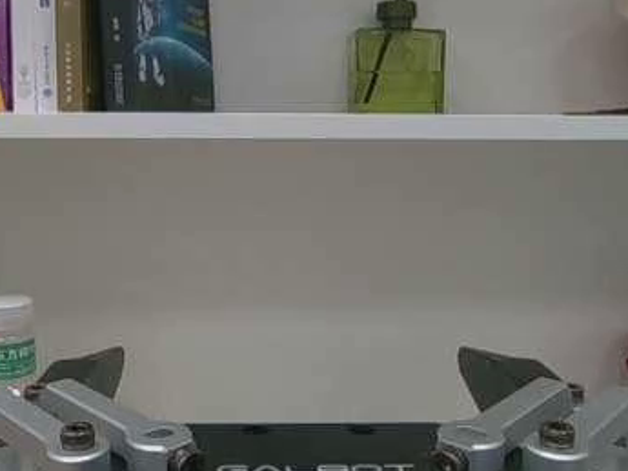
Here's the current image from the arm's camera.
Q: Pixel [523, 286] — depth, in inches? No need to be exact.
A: It's roughly 32 in from the lens.
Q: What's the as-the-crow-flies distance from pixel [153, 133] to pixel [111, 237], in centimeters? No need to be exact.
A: approx 27 cm
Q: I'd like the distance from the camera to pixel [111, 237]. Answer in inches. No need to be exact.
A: Maybe 29 in.
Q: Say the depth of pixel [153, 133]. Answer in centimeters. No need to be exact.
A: About 49 cm from the camera.
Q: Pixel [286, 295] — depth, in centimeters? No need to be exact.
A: It's 77 cm away.
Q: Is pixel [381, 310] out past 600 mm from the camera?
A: yes
